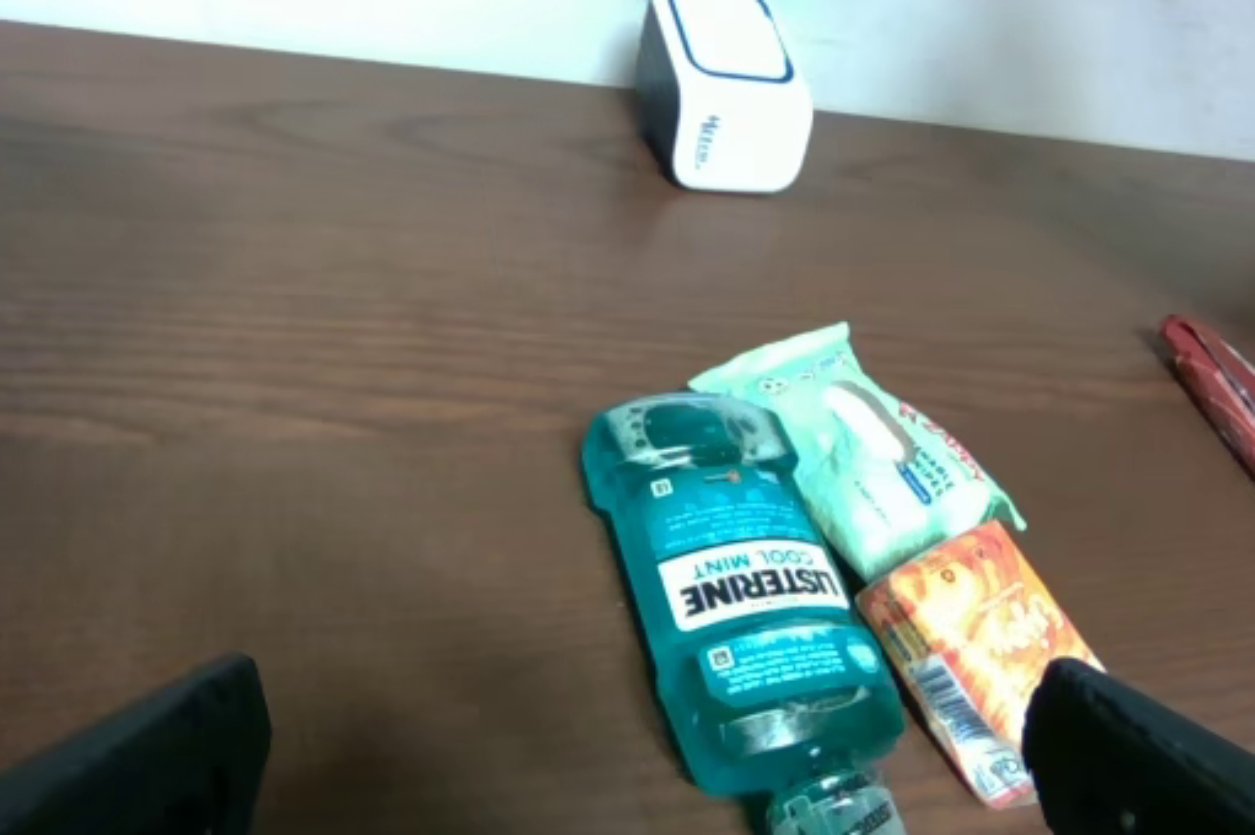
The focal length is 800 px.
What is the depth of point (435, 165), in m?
0.446
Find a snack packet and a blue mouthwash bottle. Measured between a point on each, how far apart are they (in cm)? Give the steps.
Snack packet: pixel (971, 627), depth: about 23.7 cm
Blue mouthwash bottle: pixel (774, 681), depth: about 21.1 cm
Offset in the image plane: about 6.4 cm
Depth offset = 23.7 - 21.1 = 2.6 cm
Total distance = sqrt(offset in the image plane^2 + depth offset^2) = sqrt(6.4^2 + 2.6^2) = 6.9 cm
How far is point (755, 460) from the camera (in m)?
0.273
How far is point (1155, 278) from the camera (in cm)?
54.4
